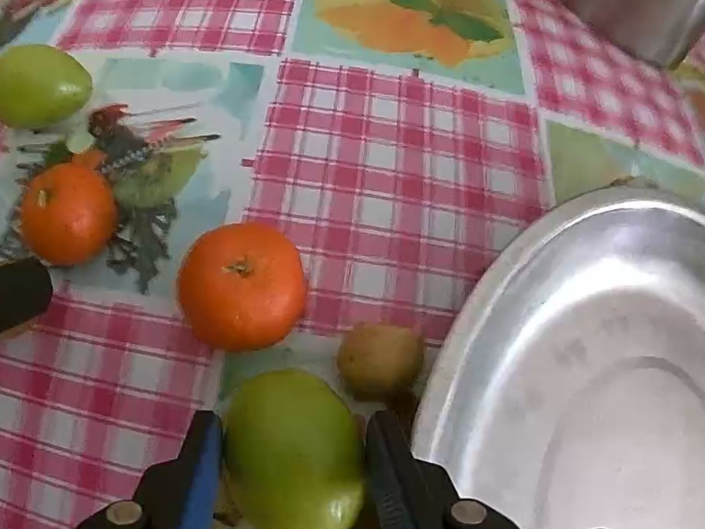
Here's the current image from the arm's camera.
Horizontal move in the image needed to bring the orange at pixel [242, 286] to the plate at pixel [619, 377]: right.
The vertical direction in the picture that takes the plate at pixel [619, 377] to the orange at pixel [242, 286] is up.
